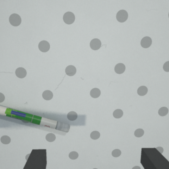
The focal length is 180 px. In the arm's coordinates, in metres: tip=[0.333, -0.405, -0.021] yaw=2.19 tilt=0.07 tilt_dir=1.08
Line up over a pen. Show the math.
Pen: pixel (0, 109)
Spot straight below the gripper: (83, 118)
Error right in the picture ≈ -0.080 m
Error up in the picture ≈ 0.015 m
Picture right, in the arm's axes = (cos(yaw), sin(yaw)) = (cos(2.19), sin(2.19)) = (-0.580, 0.814)
Picture up, in the arm's axes = (-sin(yaw), cos(yaw)) = (-0.814, -0.580)
Move = error right × picture right + error up × picture up = -0.080 × (-0.580, 0.814) + 0.015 × (-0.814, -0.580) = (0.034, -0.074) m
Target = tip + move = (0.333, -0.405) + (0.034, -0.074) = (0.367, -0.479) m
Distance to move = √(0.034² + (-0.074)²) = 0.081 m
Lined up already (within 0.02 m)? 0.081 ≥ 0.02, so no
